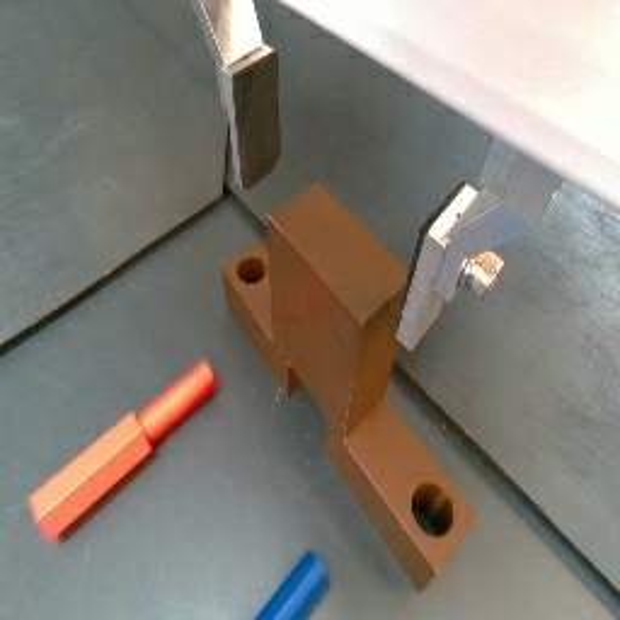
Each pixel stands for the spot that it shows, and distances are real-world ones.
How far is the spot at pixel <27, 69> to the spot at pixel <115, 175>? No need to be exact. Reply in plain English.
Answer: Measured point to point, the spot at pixel <27, 69> and the spot at pixel <115, 175> are 70 millimetres apart.
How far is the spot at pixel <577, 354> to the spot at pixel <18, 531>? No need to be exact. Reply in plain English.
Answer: Measured point to point, the spot at pixel <577, 354> and the spot at pixel <18, 531> are 299 millimetres apart.
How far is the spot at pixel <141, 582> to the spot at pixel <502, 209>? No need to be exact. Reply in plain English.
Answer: Measured point to point, the spot at pixel <141, 582> and the spot at pixel <502, 209> are 199 millimetres apart.
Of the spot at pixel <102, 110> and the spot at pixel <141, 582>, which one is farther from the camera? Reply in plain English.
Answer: Out of the spot at pixel <141, 582> and the spot at pixel <102, 110>, the one further from the camera is the spot at pixel <102, 110>.
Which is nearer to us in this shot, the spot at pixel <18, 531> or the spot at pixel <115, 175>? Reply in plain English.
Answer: Checking the spot at pixel <18, 531> against the spot at pixel <115, 175>, the one with less depth is the spot at pixel <18, 531>.
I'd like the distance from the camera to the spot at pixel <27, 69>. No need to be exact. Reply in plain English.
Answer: The spot at pixel <27, 69> sits 251 millimetres from the camera.
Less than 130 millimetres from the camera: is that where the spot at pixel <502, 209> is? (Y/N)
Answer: Y
